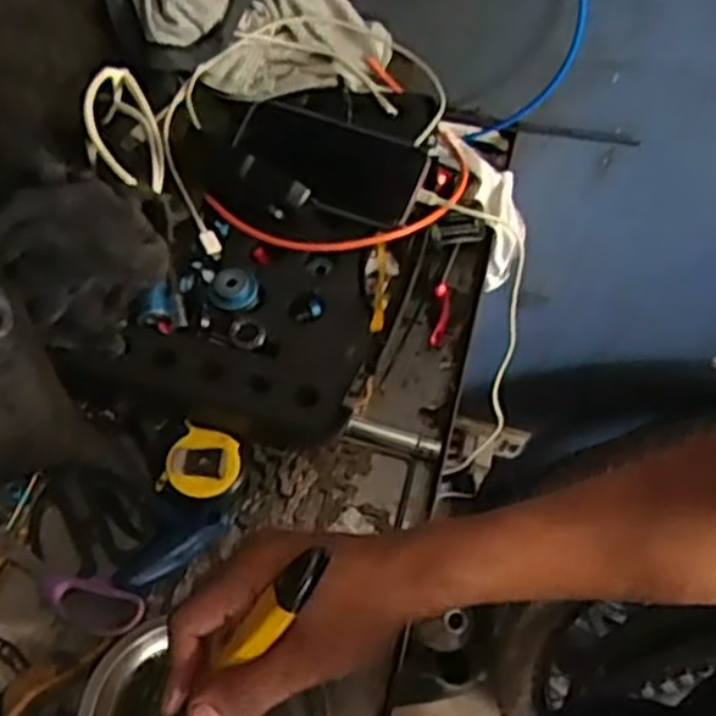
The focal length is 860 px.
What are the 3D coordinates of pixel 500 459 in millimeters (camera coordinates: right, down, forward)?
(222, 158, 1339)

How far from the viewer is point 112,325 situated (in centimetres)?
61.3

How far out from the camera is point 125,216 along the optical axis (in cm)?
55.2

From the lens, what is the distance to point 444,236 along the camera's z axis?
745 mm

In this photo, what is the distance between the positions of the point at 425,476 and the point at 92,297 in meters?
0.276

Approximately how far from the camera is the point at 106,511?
0.614 metres

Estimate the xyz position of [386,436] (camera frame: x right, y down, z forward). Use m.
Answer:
(0.021, 0.059, 0.647)

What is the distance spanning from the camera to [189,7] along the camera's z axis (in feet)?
2.275

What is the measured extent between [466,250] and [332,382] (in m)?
0.219

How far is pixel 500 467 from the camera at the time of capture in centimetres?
134.7

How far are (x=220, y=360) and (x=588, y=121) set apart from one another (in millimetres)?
427

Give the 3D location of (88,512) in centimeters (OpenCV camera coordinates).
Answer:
(-19.3, 11.1, 59.9)

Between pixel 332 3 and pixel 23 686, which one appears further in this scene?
pixel 332 3

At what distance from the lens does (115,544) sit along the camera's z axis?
1.934ft

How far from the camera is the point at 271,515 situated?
23.98 inches

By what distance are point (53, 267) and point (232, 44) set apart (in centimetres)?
29.8

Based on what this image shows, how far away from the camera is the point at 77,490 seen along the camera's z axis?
61.3 centimetres

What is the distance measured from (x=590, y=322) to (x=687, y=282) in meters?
0.120

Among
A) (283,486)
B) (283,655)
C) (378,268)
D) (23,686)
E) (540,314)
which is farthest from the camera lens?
(540,314)

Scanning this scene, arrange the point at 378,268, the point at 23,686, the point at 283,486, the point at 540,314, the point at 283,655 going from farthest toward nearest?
the point at 540,314 > the point at 378,268 > the point at 283,486 > the point at 23,686 > the point at 283,655

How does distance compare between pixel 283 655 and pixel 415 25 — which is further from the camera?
pixel 415 25

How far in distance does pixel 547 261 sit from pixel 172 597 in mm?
579
